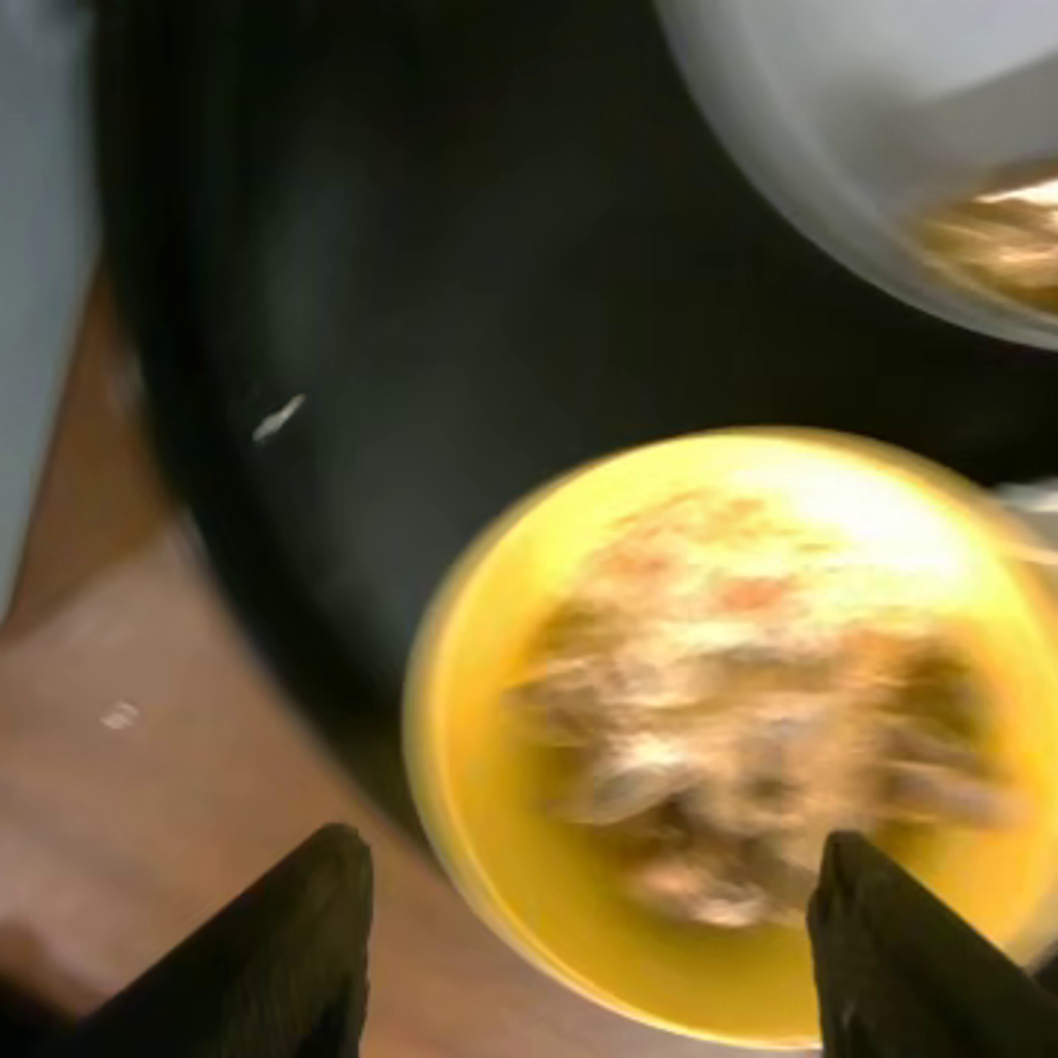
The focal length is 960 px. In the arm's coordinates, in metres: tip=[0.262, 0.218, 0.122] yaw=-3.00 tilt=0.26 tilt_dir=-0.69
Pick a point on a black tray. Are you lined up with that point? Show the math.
Black tray: at (454, 245)
Where the gripper would land: (679, 575)
Gap right in the image: about -0.052 m
Gap up in the image: about 0.067 m
Image right, in the arm's axes = (cos(yaw), sin(yaw)) = (cos(-3.00), sin(-3.00)) = (-0.990, -0.141)
Image up, in the arm's axes = (-sin(yaw), cos(yaw)) = (0.141, -0.990)
Move = gap right * image right + gap up * image up = -0.052 * (-0.990, -0.141) + 0.067 * (0.141, -0.990) = (0.061, -0.059) m
New position = tip + move = (0.262, 0.218) + (0.061, -0.059) = (0.323, 0.159) m
Distance to move = sqrt(0.061^2 + (-0.059)^2) = 0.085 m
Lined up (within 0.02 m)? 0.085 >= 0.02, so no
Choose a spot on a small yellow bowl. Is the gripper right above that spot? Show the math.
Small yellow bowl: at (706, 983)
Where the gripper would land: (679, 575)
Gap right in the image: about 0.010 m
Gap up in the image: about -0.075 m
Image right, in the arm's axes = (cos(yaw), sin(yaw)) = (cos(-3.00), sin(-3.00)) = (-0.990, -0.141)
Image up, in the arm's axes = (-sin(yaw), cos(yaw)) = (0.141, -0.990)
Move = gap right * image right + gap up * image up = 0.010 * (-0.990, -0.141) + (-0.075) * (0.141, -0.990) = (-0.020, 0.073) m
New position = tip + move = (0.262, 0.218) + (-0.020, 0.073) = (0.242, 0.291) m
Distance to move = sqrt((-0.020)^2 + 0.073^2) = 0.076 m
Lined up (within 0.02 m)? 0.076 >= 0.02, so no
